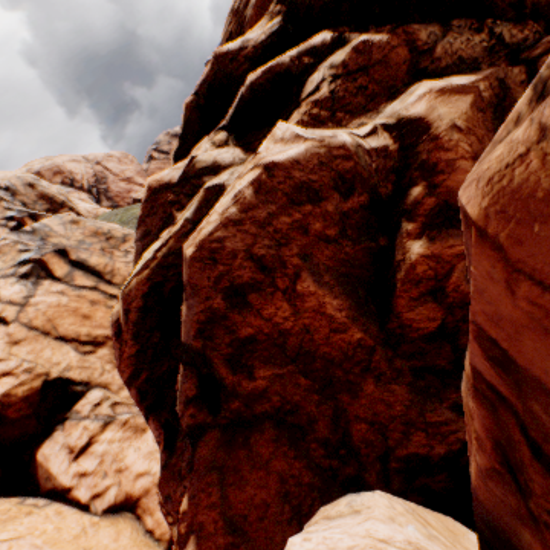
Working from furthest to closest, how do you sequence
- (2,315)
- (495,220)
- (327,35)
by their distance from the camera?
1. (2,315)
2. (327,35)
3. (495,220)

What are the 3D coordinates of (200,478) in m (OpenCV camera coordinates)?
(-1.16, 3.31, 7.87)

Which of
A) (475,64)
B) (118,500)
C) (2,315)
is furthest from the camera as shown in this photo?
(2,315)

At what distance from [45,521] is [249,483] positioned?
15.5 m

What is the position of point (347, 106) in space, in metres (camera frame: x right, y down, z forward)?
(1.39, -3.08, 9.13)

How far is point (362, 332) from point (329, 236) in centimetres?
152

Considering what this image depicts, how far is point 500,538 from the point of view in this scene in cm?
454

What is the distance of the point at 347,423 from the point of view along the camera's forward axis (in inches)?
292

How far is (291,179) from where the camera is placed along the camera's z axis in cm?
713

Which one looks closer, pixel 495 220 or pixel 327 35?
pixel 495 220

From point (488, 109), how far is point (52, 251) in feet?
87.5

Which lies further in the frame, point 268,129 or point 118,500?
point 118,500

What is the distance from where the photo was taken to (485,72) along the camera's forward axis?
25.8ft

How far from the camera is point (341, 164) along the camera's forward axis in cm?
739

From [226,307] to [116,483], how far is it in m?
16.1

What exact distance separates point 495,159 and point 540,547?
3287 mm

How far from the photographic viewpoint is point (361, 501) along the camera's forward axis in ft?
18.5

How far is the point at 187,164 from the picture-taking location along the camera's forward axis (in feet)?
33.7

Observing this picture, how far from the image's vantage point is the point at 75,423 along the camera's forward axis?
2267 centimetres

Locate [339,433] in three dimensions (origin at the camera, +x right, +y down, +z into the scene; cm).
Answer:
(105, 250, 748)

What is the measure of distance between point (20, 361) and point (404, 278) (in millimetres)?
21907

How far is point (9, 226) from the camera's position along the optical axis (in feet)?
234

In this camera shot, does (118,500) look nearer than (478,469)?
No
